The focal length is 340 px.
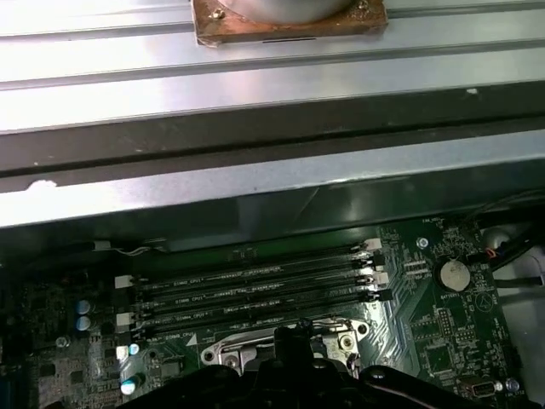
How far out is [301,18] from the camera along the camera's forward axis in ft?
0.873

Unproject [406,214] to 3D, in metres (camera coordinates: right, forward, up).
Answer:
(0.086, 0.215, -0.003)

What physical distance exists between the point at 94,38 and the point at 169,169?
25.8 cm

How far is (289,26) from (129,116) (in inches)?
5.65

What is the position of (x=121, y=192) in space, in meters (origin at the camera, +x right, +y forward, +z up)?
(-0.030, 0.067, 0.003)

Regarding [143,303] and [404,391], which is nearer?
[404,391]

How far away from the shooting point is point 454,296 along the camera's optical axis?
21.9cm

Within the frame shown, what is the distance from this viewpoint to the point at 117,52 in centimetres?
25.9

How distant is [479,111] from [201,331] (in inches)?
7.17

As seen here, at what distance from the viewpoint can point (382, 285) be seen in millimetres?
204

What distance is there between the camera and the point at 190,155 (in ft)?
0.227

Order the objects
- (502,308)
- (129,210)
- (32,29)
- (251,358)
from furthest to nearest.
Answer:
(32,29) → (502,308) → (251,358) → (129,210)

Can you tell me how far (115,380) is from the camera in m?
0.193

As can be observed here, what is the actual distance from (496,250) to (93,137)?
0.874 ft

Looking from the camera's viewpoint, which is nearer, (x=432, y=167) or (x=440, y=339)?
(x=432, y=167)

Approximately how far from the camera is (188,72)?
0.854 feet

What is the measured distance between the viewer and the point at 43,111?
240 mm

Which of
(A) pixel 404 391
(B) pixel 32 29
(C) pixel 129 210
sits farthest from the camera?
(B) pixel 32 29

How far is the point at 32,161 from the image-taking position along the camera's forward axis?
66 millimetres

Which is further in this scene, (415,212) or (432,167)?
(415,212)

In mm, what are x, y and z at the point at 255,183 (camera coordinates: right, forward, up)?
(-3, 69, 5)

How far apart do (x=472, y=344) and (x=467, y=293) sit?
0.032 metres

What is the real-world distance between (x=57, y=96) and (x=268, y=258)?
19.4 centimetres
